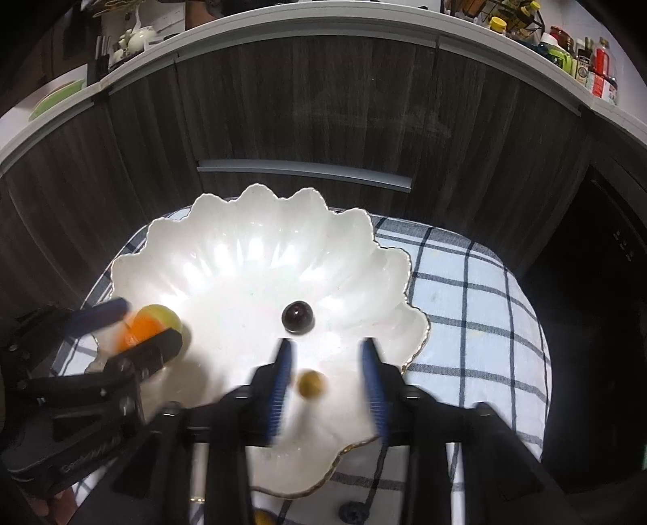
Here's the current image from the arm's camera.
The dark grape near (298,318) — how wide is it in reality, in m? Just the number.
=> 0.029
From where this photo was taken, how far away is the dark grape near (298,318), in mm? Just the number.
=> 205
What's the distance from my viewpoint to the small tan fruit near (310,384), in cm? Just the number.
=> 18.6
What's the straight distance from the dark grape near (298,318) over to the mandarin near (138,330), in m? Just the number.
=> 0.138
